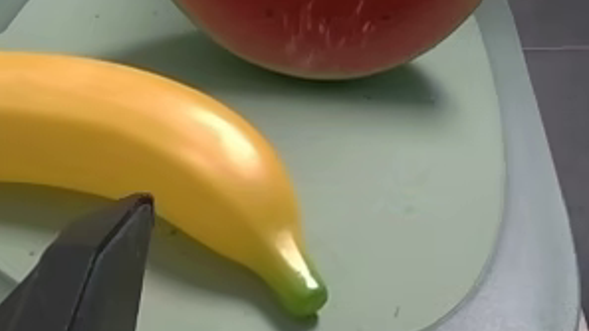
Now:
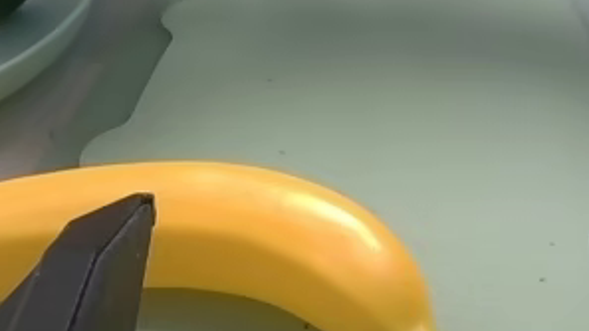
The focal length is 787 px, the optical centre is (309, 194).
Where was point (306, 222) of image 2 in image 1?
[182, 121]
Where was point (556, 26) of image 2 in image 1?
hidden
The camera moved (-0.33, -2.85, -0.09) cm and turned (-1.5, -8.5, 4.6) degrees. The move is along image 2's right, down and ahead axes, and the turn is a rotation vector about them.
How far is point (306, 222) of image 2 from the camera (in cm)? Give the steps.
Same point in image 1: (182, 121)
Lens distortion: small
Corrected for the turn = (182, 121) rotated by (1.5, 8.5, -4.6) degrees = (293, 107)
Parallax in y = 107 - 222 = -115 px
Pixels from centre = 107 - 194 = -87 px
Depth = (focal length * move down - pixels from centre * move ahead) / parallax = (787 * (-2.85) - (-87) * (-0.09)) / (-115) = (-2242.95 - 7.83) / (-115) = -2250.78 / (-115) = 19.6 cm
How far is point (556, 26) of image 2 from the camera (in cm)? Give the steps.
Same point in image 1: hidden, so can't triangulate
Depth by eye ≈ 32.5 cm
